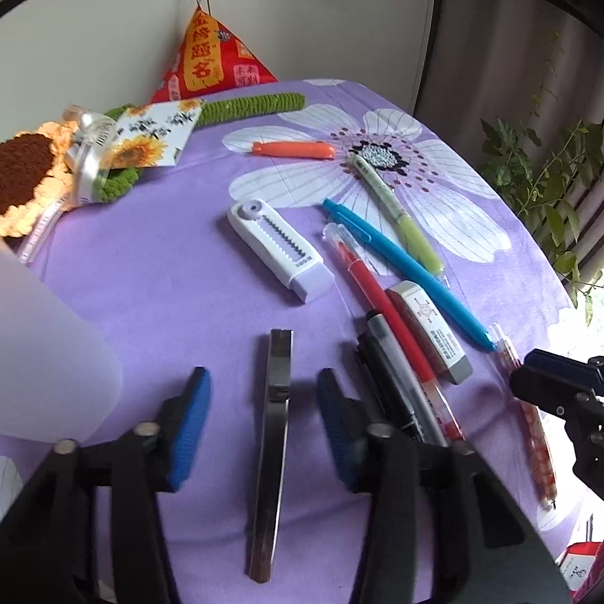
1. If they were exactly equal in size, which would fill more of the frame: the flat metal strip or the green pen located at (398, 214)?
A. the green pen B. the flat metal strip
B
2. On a slide of this picture viewed from its printed side, which way from the boxed eraser is the flat metal strip, left or right?
A. right B. left
B
3. Someone behind the camera has a finger on the boxed eraser. Should I tell them to slide it right or left to reach the white cutter?
A. left B. right
A
4. Rotate this picture by 180°. Which side is the blue pen located at (405, 274) on relative to the flat metal strip, left or right?
A. left B. right
A
5. To have a horizontal scan of the image reach the red pen located at (387, 307) before the white cutter, should it begin at the left or right edge?
A. left B. right
B
